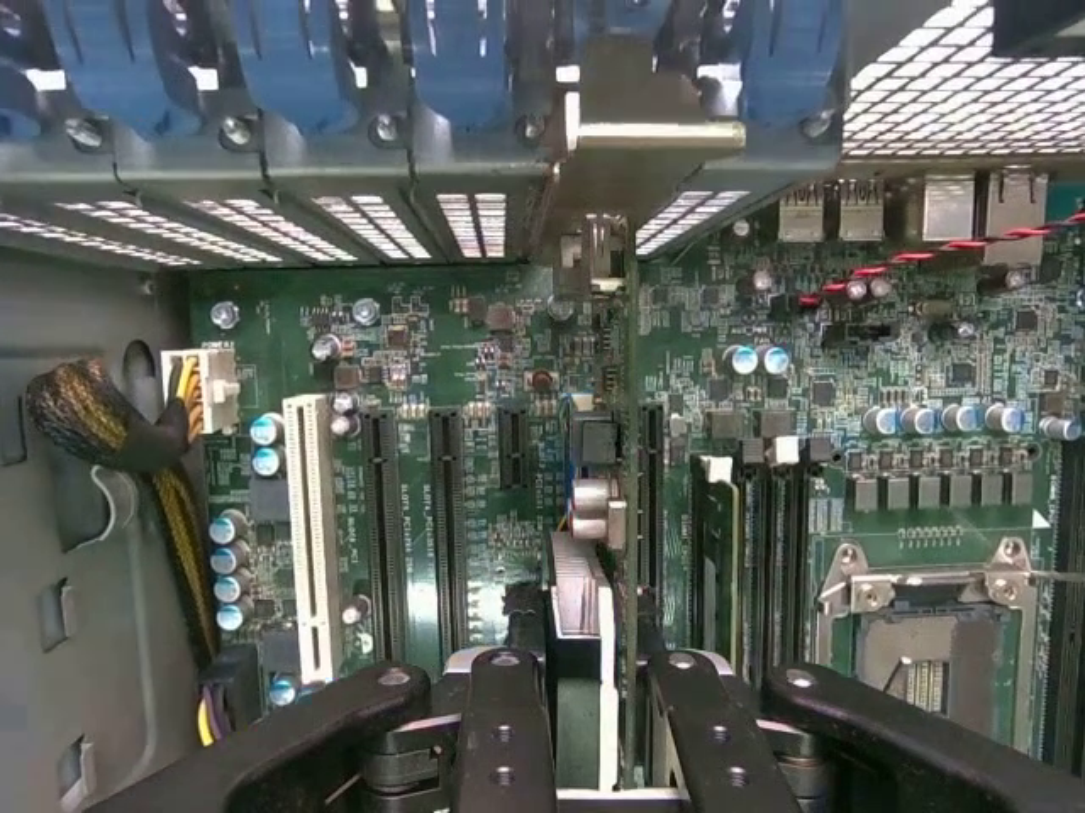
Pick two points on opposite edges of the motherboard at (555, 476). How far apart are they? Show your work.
Real size ≈ 27.6 cm
Edge pixels: (206, 465), (1059, 493)
Size in pixels = sqrt((1059 - 206)^2 + (493 - 465)^2) = 853 px
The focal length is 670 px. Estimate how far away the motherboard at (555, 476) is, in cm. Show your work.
Distance = focal length * real size / size in pixels = 670 * 27.6 / 853 = 21.7 cm
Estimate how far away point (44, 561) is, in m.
0.145
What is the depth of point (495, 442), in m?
0.208
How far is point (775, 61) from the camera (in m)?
0.083
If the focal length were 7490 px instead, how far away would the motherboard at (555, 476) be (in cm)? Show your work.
Distance = focal length * real size / size in pixels = 7490 * 27.6 / 853 = 242.3 cm
